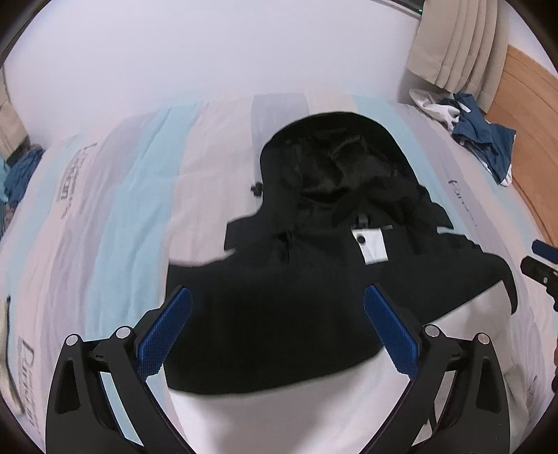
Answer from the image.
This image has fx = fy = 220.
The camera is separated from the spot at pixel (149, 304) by 25 cm.
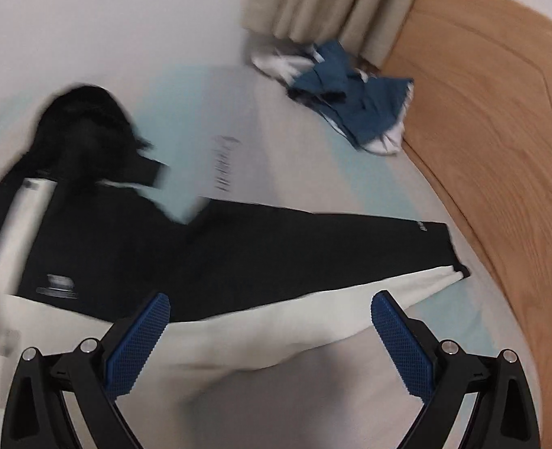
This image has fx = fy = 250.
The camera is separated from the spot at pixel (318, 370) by 25 cm.
